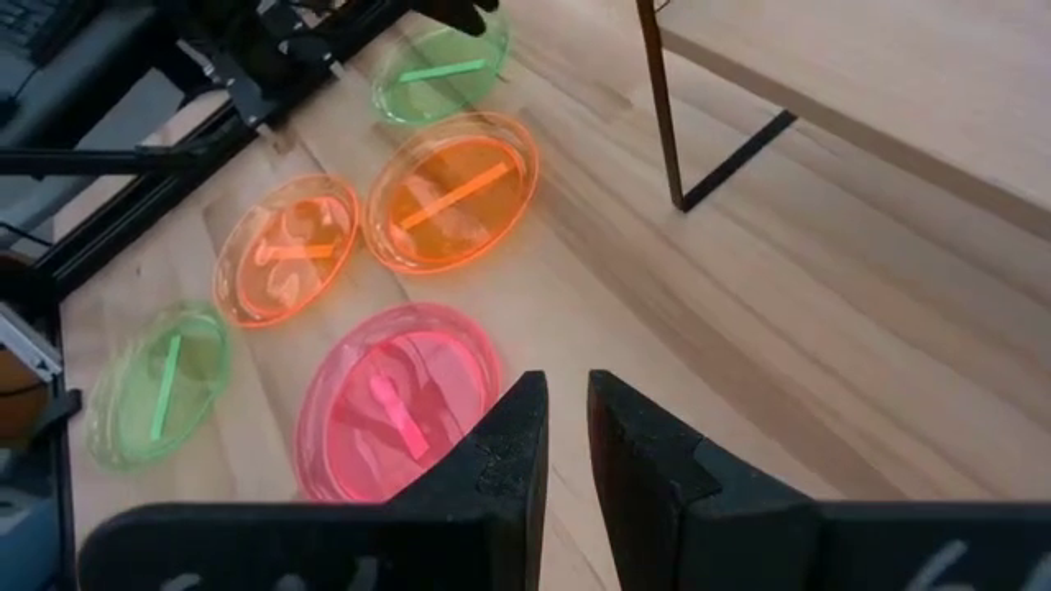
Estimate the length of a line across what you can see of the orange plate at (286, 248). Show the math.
Actual size ≈ 16.2 cm
Opposite edges: (223, 313), (350, 187)
Apparent size = √((350 - 223)² + (313 - 187)²) = 179 px
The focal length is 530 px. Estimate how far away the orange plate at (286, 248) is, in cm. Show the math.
Distance from the camera = focal length · actual size / apparent size = 530 · 16.2 / 179 = 48.0 cm
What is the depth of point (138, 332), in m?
0.517
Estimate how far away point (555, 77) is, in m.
0.463
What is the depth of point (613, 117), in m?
0.418
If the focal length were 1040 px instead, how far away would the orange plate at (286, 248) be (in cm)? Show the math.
Distance from the camera = focal length · actual size / apparent size = 1040 · 16.2 / 179 = 94.1 cm
